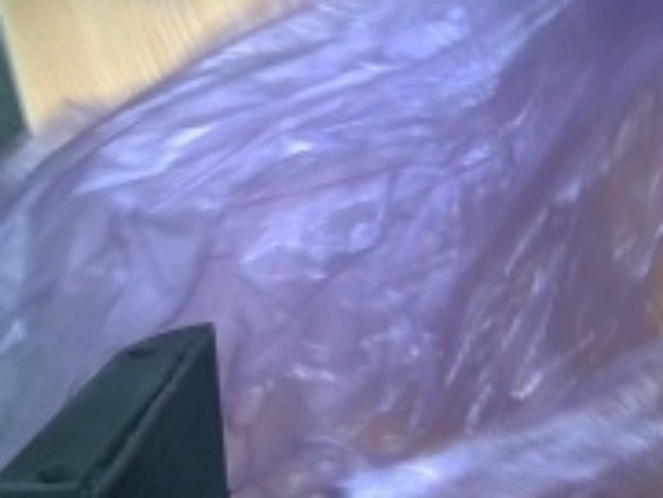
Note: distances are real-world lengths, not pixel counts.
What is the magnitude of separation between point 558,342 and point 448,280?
2.7 cm

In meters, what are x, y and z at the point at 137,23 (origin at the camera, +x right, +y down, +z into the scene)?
(-0.060, -0.071, 0.266)

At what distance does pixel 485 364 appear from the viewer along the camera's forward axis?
16.6cm

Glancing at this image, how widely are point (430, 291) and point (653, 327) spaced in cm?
5.0

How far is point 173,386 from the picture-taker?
0.277 ft

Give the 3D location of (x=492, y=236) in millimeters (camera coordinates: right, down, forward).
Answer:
(37, -3, 178)

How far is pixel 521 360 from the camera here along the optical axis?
0.544 ft

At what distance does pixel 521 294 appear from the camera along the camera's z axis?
0.172 meters

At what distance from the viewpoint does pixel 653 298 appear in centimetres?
17.3

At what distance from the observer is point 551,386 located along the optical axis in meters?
0.162

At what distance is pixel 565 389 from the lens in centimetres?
16.1

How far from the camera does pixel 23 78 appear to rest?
25.4 cm

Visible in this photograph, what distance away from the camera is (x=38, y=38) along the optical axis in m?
0.266

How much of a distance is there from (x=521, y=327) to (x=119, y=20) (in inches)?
6.76

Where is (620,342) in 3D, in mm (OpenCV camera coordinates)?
(63, 20, 167)
